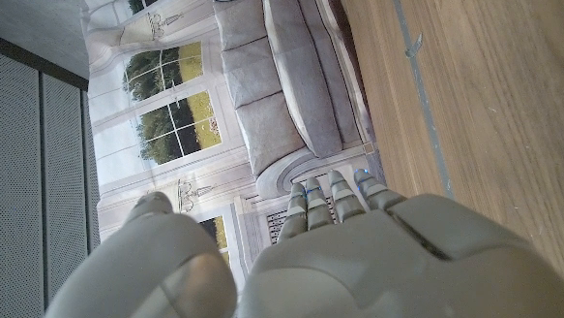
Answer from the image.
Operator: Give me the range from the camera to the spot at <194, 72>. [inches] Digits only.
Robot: 25.7
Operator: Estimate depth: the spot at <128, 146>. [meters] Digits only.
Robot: 0.668
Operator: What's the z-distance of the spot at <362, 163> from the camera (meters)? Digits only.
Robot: 0.553
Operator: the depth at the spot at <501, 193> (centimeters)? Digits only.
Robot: 19.5
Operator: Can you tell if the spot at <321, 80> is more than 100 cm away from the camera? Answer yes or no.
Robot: No
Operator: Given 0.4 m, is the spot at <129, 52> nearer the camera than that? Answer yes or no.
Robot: No
